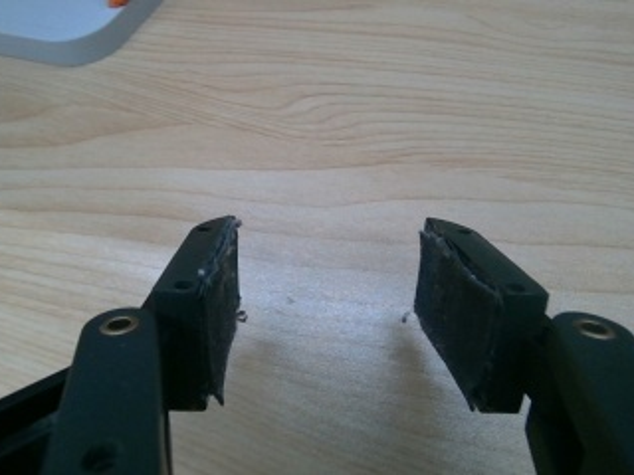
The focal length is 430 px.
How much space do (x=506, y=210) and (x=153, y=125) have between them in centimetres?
13.0

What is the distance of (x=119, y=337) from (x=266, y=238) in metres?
0.075

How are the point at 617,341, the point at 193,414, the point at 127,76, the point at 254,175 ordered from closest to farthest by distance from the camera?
the point at 617,341
the point at 193,414
the point at 254,175
the point at 127,76

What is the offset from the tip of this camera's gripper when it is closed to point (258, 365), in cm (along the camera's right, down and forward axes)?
(-1.8, 2.7, 0.1)

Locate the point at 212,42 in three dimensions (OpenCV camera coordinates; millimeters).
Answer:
(-47, -88, 192)

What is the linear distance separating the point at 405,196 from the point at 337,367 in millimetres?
61

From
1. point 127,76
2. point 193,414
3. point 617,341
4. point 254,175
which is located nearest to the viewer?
point 617,341

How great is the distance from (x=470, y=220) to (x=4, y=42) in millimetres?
210

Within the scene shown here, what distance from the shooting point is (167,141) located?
6.24 inches

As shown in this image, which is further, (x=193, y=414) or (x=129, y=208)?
(x=129, y=208)

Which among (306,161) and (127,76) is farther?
(127,76)

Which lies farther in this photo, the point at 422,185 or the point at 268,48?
the point at 268,48

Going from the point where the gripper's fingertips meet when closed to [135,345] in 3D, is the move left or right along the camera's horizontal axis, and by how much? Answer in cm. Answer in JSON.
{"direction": "left", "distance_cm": 2.9}

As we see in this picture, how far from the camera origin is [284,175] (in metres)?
0.149

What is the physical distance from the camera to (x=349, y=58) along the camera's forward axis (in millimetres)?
183

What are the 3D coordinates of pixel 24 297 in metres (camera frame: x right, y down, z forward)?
(-0.088, 0.018, 0.124)

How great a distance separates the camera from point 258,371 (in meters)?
0.113

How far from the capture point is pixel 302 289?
125 millimetres

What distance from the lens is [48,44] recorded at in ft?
0.585

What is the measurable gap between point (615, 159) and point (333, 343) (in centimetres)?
11.7

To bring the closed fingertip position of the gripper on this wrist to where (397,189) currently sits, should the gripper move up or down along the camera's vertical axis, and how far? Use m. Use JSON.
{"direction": "up", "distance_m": 0.023}

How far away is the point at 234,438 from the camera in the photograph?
104 millimetres

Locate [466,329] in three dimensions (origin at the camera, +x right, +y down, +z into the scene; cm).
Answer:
(2.7, 1.7, 8.0)

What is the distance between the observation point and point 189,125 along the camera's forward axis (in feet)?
0.535

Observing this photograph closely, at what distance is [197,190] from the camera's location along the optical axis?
146mm

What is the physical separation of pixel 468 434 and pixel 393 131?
4.03 inches

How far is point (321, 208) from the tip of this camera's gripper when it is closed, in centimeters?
3.2
